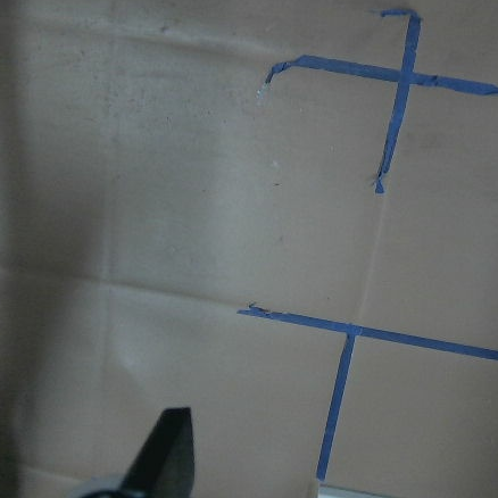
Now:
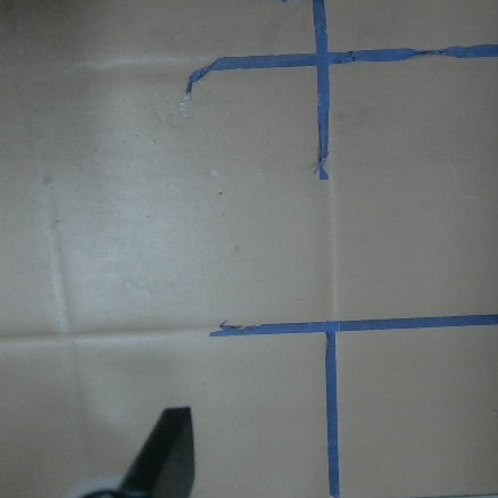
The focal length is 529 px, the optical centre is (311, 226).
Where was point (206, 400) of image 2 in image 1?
[221, 369]
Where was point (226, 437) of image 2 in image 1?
[233, 405]
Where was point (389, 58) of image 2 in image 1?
[471, 90]
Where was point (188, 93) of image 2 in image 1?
[266, 83]
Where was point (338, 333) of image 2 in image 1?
[358, 337]
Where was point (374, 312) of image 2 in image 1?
[397, 326]
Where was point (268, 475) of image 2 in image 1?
[264, 448]
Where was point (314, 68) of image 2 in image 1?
[395, 85]
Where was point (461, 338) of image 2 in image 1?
[473, 367]
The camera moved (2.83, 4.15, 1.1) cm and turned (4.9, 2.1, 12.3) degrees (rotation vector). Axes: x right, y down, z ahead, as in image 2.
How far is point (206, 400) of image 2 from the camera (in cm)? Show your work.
Match in image 1: (221, 369)
Lens distortion: small
With the camera's turn undone = (221, 369) rotated by (-4.9, -2.1, -12.3) degrees = (237, 438)
Disparity in y = 438 - 400 = 38 px
Pixels from centre = 438 - 226 = 212 px
Depth = (focal length * move down - pixels from centre * move ahead) / disparity = (529 * 4.15 - 212 * 1.1) / 38 = (2195.35 - 233.2) / 38 = 1962.15 / 38 = 51.6 cm
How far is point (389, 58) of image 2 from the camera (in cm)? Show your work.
Match in image 1: (471, 90)
Lens distortion: small
With the camera's turn undone = (471, 90) rotated by (-4.9, -2.1, -12.3) degrees = (420, 110)
Disparity in y = 110 - 58 = 52 px
Pixels from centre = 110 - 226 = -116 px
Depth = (focal length * move down - pixels from centre * move ahead) / disparity = (529 * 4.15 - (-116) * 1.1) / 52 = (2195.35 - (-127.6)) / 52 = 2322.95 / 52 = 44.7 cm
